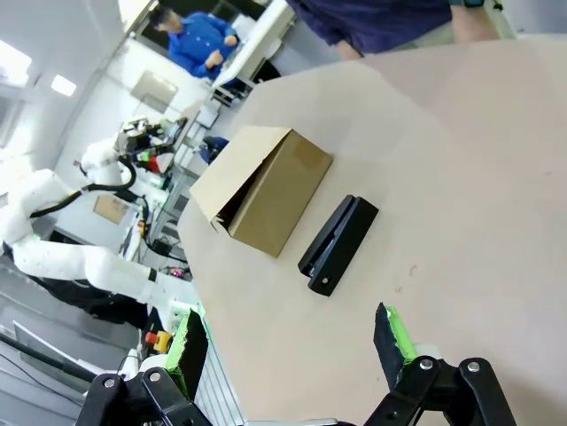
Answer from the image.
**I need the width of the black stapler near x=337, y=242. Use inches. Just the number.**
2.0

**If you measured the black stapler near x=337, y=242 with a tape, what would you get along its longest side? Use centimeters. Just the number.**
11.9

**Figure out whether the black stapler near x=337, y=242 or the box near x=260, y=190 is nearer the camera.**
black stapler

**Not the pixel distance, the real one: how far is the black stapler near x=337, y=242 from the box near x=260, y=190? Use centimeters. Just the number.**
15.7

